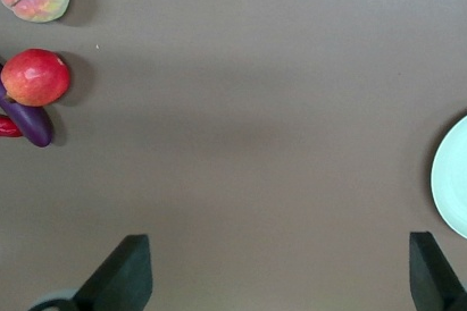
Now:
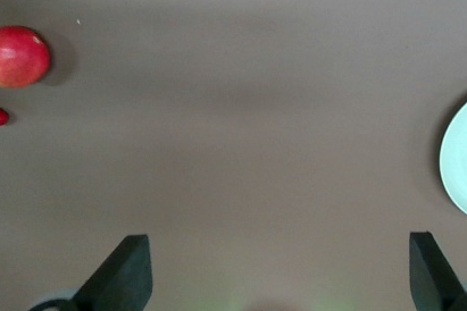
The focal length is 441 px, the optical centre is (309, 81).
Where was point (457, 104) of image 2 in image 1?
[446, 127]
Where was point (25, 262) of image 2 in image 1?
[26, 282]
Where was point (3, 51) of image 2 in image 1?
[30, 71]
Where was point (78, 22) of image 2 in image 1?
[98, 46]
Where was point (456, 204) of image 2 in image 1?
[448, 224]
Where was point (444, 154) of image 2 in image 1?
[435, 176]
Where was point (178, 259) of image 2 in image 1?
[179, 279]
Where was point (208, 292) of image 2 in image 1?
out of view
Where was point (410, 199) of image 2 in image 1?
[404, 219]
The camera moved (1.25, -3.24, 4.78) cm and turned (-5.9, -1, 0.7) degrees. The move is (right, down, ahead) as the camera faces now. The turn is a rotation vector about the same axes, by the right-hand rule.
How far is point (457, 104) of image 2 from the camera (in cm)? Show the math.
In image 1: (446, 127)
Lens distortion: small
Without the rotation = (446, 127) rotated by (5.9, 1, -0.7) degrees = (454, 80)
Shift in y = 80 − 104 = -24 px
Pixels from centre = 80 − 81 = -1 px
Depth = (focal length × move down − pixels from centre × move ahead) / shift = (441 × (-3.24) − (-1) × 4.78) / (-24) = (-1428.84 − (-4.78)) / (-24) = -1424.06 / (-24) = 59.3 cm
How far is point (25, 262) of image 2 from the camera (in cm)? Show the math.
In image 1: (26, 282)
Lens distortion: small
Without the rotation = (26, 282) rotated by (5.9, 1, -0.7) degrees = (50, 231)
Shift in y = 231 − 262 = -31 px
Pixels from centre = 231 − 81 = 150 px
Depth = (focal length × move down − pixels from centre × move ahead) / shift = (441 × (-3.24) − 150 × 4.78) / (-31) = (-1428.84 − 717) / (-31) = -2145.84 / (-31) = 69.2 cm
